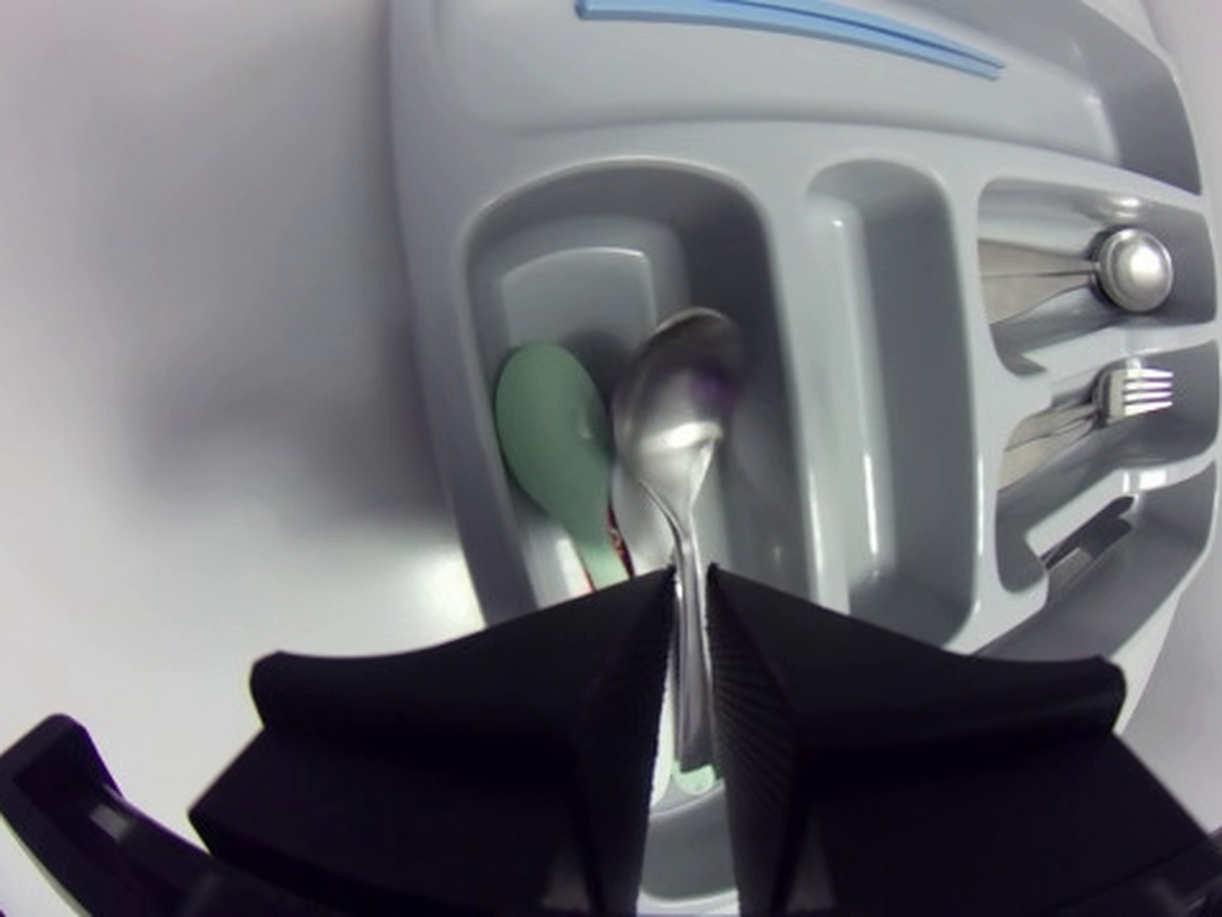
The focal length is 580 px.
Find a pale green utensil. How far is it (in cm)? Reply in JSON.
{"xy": [548, 398], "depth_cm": 11.5}
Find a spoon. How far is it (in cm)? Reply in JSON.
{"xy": [678, 385], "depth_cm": 11.4}
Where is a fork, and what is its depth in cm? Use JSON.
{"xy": [1131, 393], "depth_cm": 23.5}
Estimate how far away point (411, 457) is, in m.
0.119
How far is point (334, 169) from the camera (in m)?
0.103
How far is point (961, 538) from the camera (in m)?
0.140
